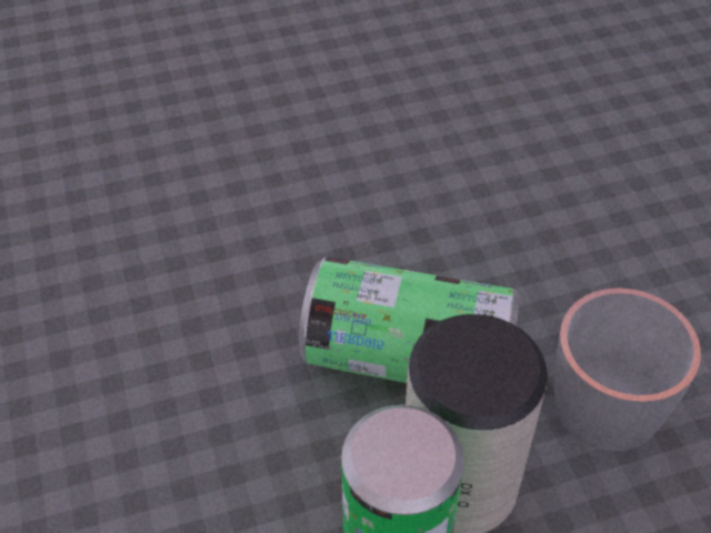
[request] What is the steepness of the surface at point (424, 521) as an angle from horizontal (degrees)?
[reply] 90 degrees
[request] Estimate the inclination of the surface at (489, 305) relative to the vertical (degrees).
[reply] 89 degrees
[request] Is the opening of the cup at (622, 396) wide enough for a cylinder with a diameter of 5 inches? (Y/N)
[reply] N
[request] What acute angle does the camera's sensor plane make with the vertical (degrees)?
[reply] 50 degrees
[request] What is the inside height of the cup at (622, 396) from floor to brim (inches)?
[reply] 2 inches
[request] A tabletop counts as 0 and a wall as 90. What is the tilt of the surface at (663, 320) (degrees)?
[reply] 87 degrees
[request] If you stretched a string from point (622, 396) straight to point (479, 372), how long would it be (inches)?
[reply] 4 inches
